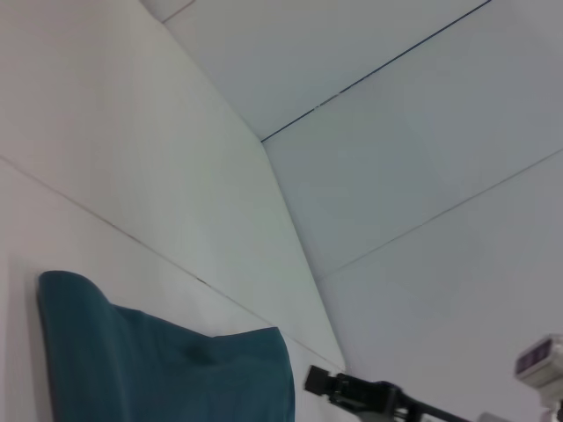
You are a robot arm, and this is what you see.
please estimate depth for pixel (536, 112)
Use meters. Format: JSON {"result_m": 0.976}
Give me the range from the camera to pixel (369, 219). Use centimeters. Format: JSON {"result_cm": 104.2}
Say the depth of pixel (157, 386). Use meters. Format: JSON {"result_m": 0.394}
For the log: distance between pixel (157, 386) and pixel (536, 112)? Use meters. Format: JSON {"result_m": 0.862}
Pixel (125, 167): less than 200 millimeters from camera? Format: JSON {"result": false}
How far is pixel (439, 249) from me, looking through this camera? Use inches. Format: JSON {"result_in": 37.6}
